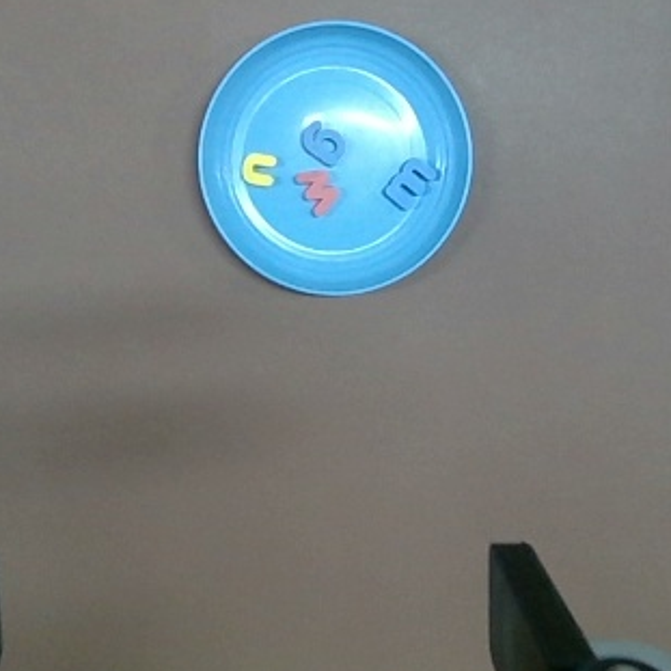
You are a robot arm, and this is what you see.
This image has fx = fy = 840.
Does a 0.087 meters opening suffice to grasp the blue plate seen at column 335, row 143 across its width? Nope
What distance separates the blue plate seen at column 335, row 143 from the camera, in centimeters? 62.1 centimeters
